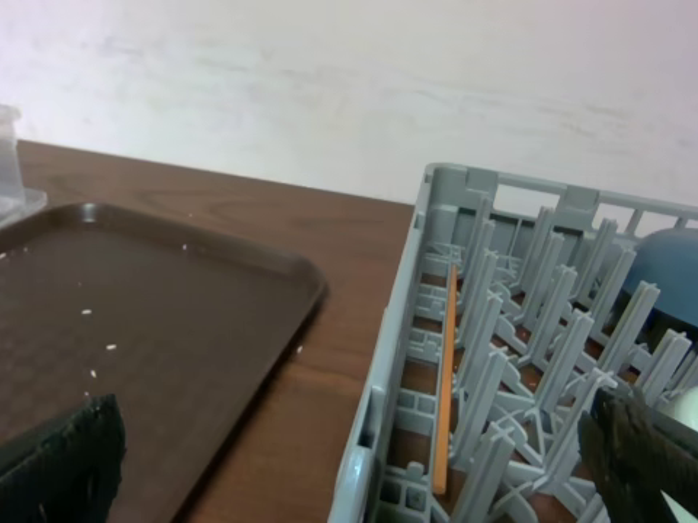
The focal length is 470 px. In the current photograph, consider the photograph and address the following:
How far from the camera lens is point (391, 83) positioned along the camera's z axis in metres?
0.556

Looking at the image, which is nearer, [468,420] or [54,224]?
[468,420]

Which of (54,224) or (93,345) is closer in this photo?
(93,345)

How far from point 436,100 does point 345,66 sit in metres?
0.116

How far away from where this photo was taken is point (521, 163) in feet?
1.888

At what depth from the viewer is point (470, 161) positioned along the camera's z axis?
1.915 ft

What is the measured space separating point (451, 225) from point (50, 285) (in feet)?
1.213

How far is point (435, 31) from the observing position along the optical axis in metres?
0.525

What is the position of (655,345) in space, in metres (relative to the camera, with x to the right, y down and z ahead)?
(0.223, 0.061, 0.344)

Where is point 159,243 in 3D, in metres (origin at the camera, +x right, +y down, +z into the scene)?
(-0.187, -0.018, 0.463)

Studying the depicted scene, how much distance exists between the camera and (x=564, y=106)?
1.768 feet

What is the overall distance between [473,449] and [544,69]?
0.437 meters

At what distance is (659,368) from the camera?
30.9cm

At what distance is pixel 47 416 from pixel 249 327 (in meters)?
0.144

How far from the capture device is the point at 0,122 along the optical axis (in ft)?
1.409

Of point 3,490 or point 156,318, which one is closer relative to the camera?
point 3,490

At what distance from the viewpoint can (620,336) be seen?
33.4 centimetres

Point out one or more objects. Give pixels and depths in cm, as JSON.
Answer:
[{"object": "tan wooden stick", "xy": [445, 379], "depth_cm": 31.7}]
